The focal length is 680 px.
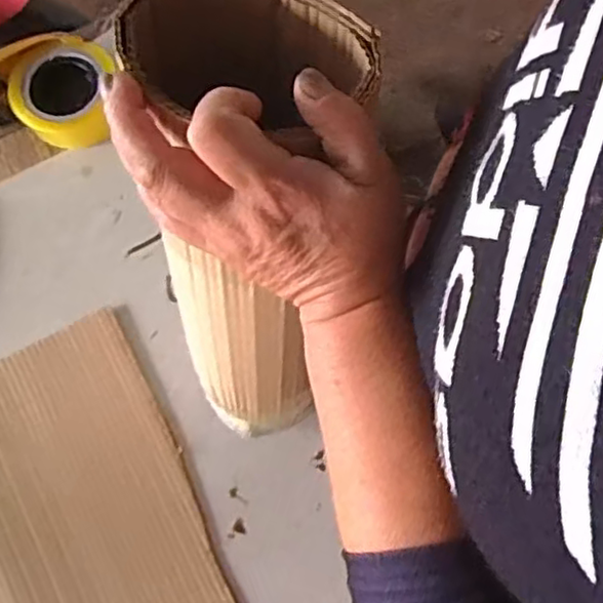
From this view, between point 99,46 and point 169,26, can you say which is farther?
point 99,46

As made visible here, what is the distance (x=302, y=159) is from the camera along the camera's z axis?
30.0 cm

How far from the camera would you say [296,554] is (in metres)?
0.71

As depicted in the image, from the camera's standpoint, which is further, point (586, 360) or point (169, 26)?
point (169, 26)

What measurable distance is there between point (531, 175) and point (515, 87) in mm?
57

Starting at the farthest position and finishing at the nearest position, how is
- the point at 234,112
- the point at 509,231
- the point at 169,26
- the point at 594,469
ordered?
the point at 169,26 > the point at 234,112 > the point at 509,231 > the point at 594,469

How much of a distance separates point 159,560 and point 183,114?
53.7 centimetres

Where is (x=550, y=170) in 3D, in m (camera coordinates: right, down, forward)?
(0.086, -0.045, 0.226)

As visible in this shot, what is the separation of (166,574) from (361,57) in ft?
1.85

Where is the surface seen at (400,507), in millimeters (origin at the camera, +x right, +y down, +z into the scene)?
(45, 90, 308)

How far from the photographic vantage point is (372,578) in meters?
0.32

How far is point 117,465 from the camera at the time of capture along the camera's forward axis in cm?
73.7

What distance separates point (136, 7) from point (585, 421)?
0.29 m

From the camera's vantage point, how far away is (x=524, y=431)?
21.3 centimetres

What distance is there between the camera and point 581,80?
224mm

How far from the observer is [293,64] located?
0.38m

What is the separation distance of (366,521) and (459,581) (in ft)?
0.16

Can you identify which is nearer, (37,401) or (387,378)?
(387,378)

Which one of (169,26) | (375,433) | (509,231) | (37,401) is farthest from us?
(37,401)

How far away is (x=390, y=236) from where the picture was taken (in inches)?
12.32

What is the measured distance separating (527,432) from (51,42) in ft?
2.36

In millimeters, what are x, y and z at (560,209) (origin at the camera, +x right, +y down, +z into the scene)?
(86, -30, 217)

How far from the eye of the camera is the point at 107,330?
758mm
